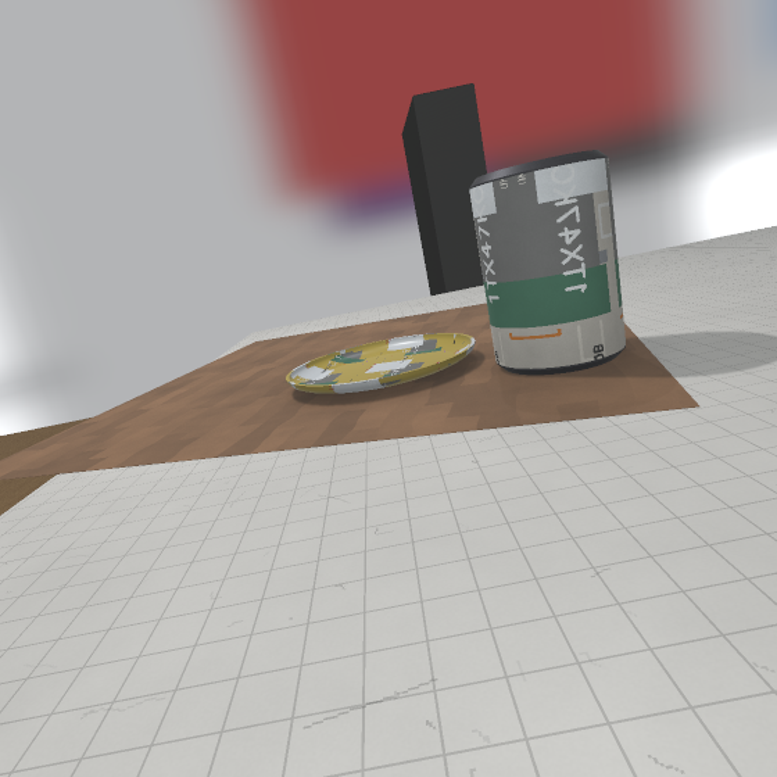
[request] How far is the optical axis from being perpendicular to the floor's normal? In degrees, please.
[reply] around 14 degrees
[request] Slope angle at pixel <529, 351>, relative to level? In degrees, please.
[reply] around 90 degrees
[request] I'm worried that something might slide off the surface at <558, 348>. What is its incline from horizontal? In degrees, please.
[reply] around 90 degrees
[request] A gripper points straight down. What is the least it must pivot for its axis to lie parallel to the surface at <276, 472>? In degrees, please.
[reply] around 90 degrees
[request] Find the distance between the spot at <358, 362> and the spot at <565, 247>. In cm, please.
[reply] around 19 cm
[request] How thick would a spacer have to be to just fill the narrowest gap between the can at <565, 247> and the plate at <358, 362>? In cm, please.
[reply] around 2 cm
